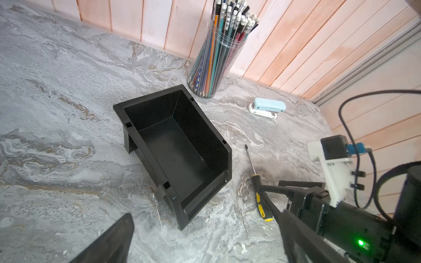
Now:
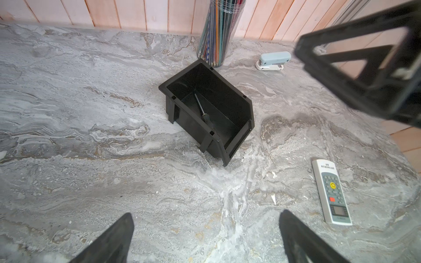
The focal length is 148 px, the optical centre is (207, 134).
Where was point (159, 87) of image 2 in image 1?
[114, 105]
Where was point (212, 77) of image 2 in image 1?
[191, 110]
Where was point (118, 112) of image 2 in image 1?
[59, 120]
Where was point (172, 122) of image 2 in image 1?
[127, 150]
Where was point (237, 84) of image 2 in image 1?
[224, 121]
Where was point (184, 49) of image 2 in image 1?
[174, 70]
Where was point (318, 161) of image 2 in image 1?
hidden
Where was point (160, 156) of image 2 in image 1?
[94, 194]
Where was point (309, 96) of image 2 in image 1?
[299, 153]
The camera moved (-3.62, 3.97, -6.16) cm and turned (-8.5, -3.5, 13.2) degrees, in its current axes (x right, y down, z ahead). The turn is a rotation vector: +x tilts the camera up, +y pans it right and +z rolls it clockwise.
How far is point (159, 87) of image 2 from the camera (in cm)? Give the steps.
Same point in image 1: (114, 105)
Lens distortion: small
Corrected for the turn = (114, 105) rotated by (8.5, 3.5, -13.2) degrees = (117, 104)
Parallax in x = 117 - 159 = -42 px
Pixels from centre = 117 - 207 = -90 px
Depth = (focal length * move right - pixels from centre * move ahead) / parallax = (148 * (-3.62) - (-90) * (-6.16)) / (-42) = (-535.76 - 554.4) / (-42) = -1090.16 / (-42) = 26.0 cm
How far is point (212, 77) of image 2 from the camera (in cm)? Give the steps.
Same point in image 1: (191, 110)
Lens distortion: small, but non-square pixels can throw off triangulation
Depth by eye: about 31.9 cm
